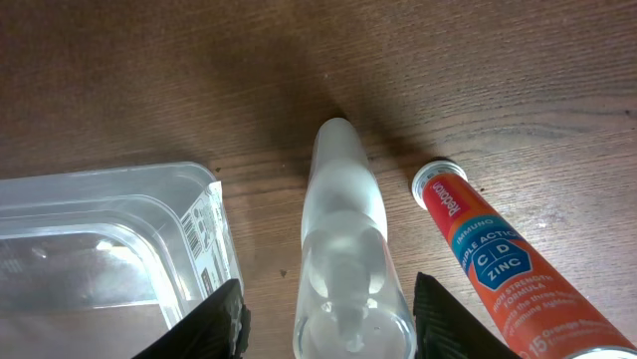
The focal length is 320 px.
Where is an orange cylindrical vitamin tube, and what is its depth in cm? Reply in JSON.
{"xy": [489, 260], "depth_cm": 12.3}
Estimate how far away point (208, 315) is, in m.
0.071
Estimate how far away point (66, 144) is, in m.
0.210
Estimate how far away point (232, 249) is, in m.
0.221
